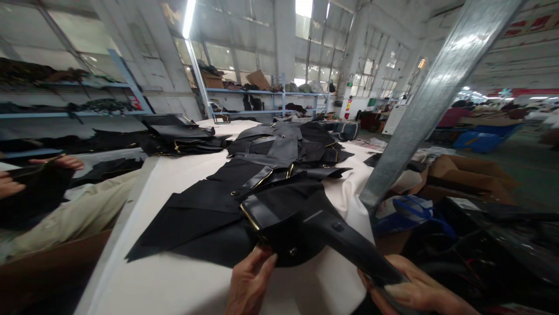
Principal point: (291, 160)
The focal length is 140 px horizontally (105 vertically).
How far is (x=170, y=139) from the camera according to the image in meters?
0.825

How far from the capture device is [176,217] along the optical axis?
37.4 cm

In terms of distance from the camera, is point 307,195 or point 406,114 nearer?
point 406,114

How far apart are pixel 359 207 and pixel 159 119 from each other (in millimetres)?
1270

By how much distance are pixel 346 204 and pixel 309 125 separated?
66.5 centimetres

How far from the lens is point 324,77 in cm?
471.8

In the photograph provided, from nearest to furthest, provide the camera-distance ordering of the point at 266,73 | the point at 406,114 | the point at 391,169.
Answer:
the point at 406,114 → the point at 391,169 → the point at 266,73

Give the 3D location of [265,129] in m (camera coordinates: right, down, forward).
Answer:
(-0.161, -0.257, 0.847)

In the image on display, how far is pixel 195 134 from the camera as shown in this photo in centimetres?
95.0

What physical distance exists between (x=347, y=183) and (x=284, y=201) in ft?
0.829

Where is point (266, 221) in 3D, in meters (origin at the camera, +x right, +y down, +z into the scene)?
(-0.054, 0.171, 0.285)

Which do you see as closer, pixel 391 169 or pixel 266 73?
pixel 391 169

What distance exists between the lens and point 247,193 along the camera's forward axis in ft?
1.373

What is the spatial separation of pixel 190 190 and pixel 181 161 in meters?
0.410

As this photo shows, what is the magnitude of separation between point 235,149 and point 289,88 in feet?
12.211

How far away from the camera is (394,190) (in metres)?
0.961

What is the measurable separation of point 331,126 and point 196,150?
1.868 metres

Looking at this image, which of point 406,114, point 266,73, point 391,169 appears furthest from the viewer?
point 266,73

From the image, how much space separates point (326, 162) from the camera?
2.169ft

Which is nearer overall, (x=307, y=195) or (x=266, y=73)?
(x=307, y=195)

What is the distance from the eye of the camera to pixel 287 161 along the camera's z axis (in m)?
0.619

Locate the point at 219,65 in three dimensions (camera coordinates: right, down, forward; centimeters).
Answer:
(-163.5, -280.7, 304.0)

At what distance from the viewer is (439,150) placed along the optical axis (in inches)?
72.37
